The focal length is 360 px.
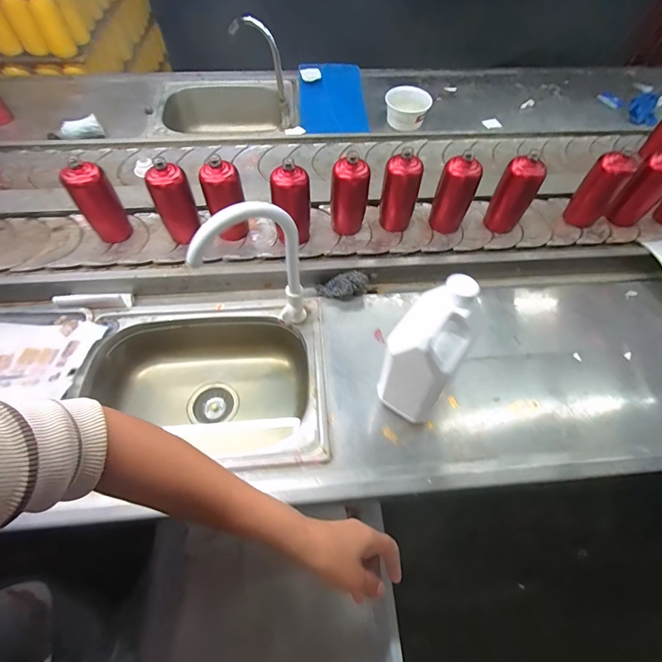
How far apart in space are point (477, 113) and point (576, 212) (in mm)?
577

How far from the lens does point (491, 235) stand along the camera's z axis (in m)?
0.90

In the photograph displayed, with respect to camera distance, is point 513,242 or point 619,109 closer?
point 513,242

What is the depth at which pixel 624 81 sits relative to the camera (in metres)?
1.37

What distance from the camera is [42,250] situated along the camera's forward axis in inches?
35.49

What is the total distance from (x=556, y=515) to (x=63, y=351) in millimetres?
1506

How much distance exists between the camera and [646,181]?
838mm

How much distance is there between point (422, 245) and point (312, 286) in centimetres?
27.7

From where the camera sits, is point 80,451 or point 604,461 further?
point 604,461

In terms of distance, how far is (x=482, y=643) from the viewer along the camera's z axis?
1.08m

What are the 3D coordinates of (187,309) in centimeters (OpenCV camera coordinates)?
(-31.2, -4.7, 79.2)

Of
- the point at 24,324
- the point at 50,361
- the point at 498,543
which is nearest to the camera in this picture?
the point at 50,361

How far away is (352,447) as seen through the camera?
24.83 inches

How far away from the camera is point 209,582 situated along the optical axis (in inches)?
39.56

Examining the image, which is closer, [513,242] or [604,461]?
[604,461]

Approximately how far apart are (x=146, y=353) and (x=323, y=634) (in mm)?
830

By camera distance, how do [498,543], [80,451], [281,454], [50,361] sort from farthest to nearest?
[498,543] > [50,361] > [281,454] > [80,451]

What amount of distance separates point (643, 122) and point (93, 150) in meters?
1.78

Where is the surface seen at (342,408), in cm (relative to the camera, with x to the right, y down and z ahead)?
(2.1, 14.2, 66.4)

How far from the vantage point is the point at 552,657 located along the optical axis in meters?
1.04

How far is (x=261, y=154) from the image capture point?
1.06 metres

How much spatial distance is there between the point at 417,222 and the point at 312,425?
561mm

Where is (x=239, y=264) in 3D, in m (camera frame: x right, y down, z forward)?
(-0.210, -0.153, 0.830)
